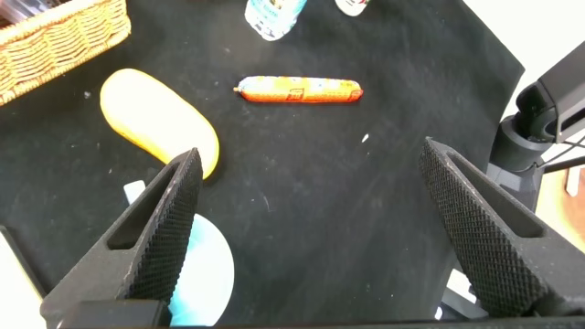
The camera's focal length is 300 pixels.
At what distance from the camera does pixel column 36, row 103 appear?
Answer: 25.2cm
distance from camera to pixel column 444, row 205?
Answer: 10.2cm
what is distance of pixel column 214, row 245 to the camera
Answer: 19.6cm
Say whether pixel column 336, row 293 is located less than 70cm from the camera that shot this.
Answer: yes
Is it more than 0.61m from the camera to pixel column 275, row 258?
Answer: no
